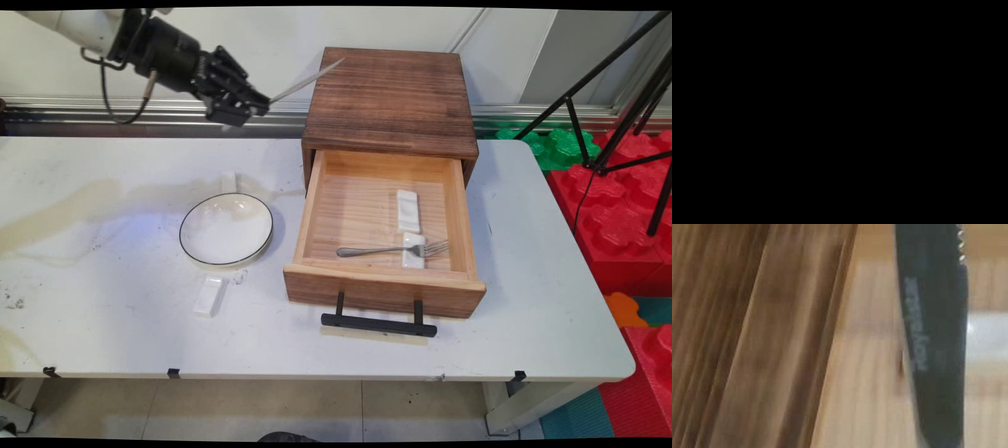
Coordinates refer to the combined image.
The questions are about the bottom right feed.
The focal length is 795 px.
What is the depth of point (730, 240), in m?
0.49
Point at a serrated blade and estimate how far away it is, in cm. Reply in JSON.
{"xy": [930, 332], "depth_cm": 16.2}
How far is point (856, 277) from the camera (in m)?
0.60
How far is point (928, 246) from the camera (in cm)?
15.6
